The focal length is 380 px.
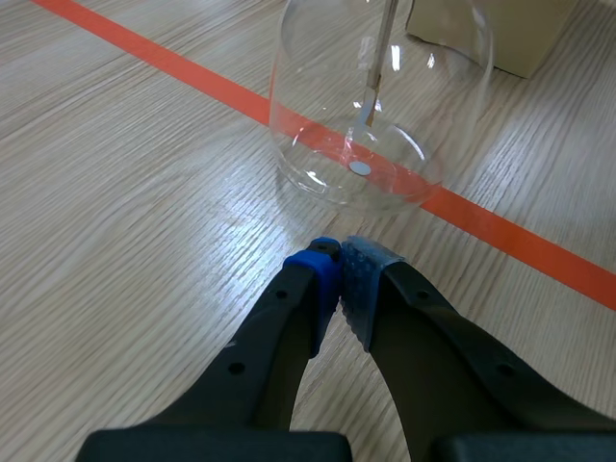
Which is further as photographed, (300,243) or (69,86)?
(69,86)

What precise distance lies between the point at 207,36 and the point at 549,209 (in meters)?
0.25

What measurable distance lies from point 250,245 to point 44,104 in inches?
6.47

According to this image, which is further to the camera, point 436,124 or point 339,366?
point 436,124

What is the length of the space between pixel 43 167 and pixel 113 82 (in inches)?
3.04

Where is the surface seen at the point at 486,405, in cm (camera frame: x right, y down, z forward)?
(2.8, 2.7, 6.1)

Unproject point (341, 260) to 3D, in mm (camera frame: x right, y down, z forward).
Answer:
(9, 7, 120)

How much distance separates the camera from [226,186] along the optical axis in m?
0.20

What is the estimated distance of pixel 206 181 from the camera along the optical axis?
0.646ft

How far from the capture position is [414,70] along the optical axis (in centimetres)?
26.2

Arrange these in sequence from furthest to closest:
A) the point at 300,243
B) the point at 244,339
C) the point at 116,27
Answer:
1. the point at 116,27
2. the point at 300,243
3. the point at 244,339

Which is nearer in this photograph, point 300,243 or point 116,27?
point 300,243

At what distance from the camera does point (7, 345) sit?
0.481ft

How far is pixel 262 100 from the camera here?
0.773 ft

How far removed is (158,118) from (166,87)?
31 mm

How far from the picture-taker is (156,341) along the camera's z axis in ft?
0.49

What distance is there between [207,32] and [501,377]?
0.975ft

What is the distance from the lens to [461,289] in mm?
169

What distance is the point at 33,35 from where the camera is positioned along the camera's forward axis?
26.6 centimetres

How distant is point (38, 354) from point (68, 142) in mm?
120

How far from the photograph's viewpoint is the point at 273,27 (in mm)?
285

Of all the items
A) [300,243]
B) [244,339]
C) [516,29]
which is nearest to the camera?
[244,339]

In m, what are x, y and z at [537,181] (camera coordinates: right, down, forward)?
(0.126, -0.032, 0.209)
